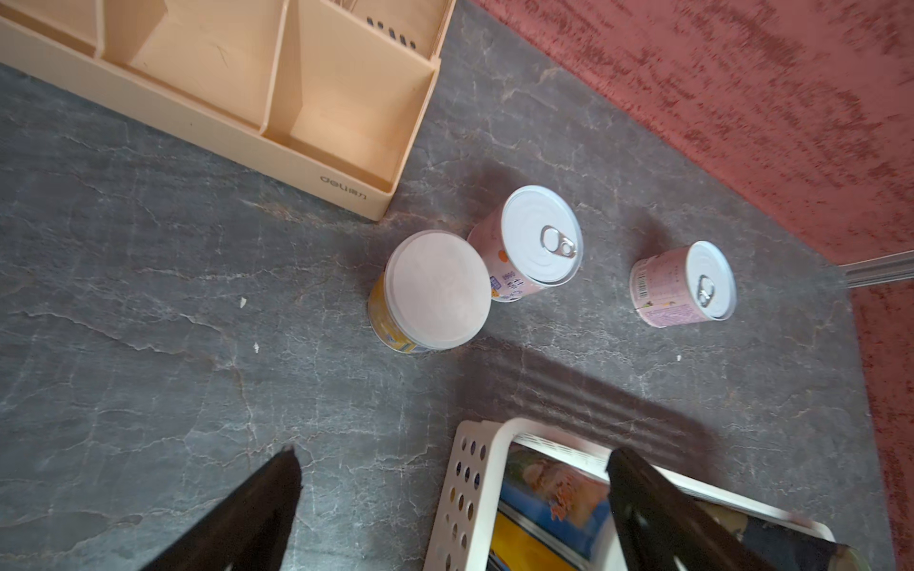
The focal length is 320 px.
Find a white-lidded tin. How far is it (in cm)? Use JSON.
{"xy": [528, 241], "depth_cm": 23.9}
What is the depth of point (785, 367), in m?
0.45
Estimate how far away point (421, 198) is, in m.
0.28
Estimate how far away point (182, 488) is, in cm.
17.9
